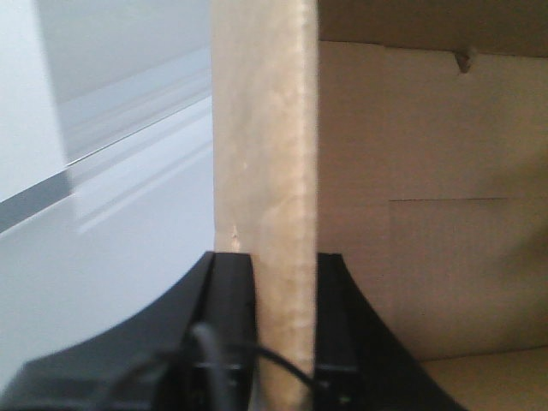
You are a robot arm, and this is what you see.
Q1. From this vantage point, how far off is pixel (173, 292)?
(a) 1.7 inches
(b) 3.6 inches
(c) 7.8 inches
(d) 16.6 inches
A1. b

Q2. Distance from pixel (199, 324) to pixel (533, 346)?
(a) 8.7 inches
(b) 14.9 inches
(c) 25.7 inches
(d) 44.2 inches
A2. b

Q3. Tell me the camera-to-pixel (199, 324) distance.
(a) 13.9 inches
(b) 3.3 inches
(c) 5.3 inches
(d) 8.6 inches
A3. b

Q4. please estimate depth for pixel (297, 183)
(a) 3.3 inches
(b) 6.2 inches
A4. a

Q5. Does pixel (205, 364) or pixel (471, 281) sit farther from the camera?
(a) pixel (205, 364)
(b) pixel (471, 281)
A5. b

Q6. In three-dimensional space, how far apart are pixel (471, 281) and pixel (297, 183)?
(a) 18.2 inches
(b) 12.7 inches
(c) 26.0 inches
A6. b

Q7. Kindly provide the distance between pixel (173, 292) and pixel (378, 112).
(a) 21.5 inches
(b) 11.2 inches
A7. b

